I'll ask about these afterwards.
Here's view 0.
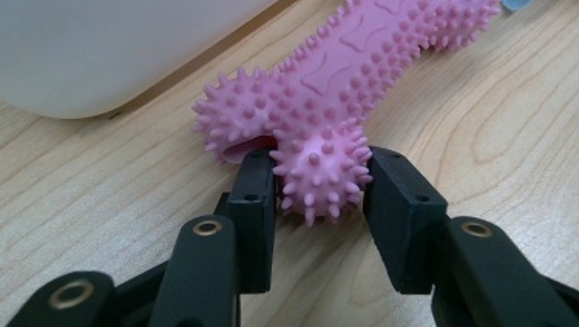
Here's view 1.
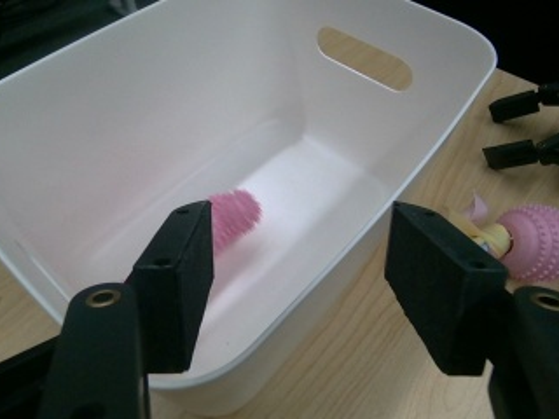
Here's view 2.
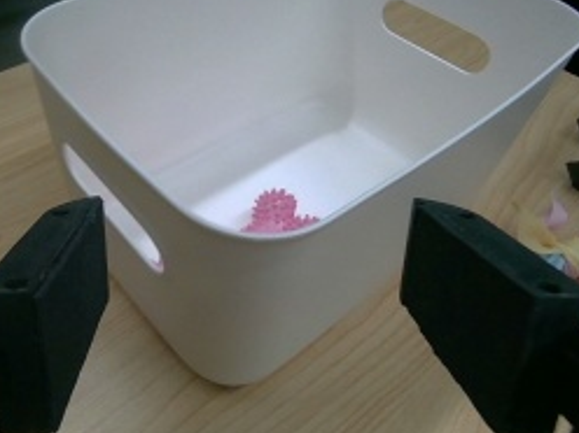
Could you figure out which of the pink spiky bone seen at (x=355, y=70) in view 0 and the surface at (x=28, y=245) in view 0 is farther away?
The farther one is the surface at (x=28, y=245) in view 0.
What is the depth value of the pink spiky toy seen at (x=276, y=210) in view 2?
32.5cm, roughly.
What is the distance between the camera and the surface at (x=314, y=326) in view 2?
Roughly 26.7cm.
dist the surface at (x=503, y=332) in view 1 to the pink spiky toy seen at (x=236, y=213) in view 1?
About 21.7cm.
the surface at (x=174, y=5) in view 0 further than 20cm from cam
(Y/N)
N
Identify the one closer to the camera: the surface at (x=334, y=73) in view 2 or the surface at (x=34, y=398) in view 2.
I'd say the surface at (x=34, y=398) in view 2.
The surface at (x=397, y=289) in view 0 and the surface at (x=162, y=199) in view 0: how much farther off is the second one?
3.7cm more distance.
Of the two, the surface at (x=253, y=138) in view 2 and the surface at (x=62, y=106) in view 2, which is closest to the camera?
Pretty sure it's the surface at (x=62, y=106) in view 2.
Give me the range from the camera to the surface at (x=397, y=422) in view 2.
Looks like 28.4cm.
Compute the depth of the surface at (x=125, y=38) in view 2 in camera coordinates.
Depth: 27.8cm.
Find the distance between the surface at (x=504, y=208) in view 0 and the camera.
Around 11.3cm.
